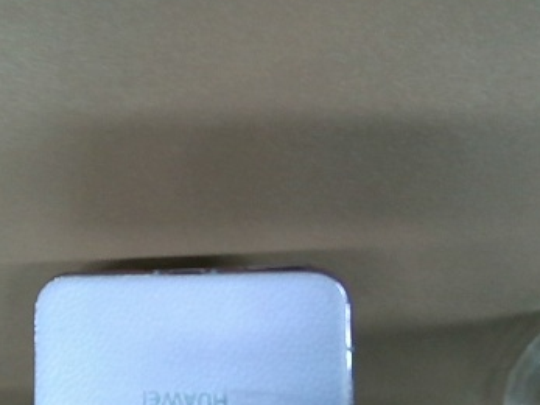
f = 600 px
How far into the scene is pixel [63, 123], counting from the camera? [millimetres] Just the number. 155
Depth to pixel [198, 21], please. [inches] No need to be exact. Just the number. 6
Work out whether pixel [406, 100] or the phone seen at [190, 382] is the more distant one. pixel [406, 100]
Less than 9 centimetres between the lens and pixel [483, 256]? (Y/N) N
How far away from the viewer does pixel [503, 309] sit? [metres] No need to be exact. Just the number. 0.19
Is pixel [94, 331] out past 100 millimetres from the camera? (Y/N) Y
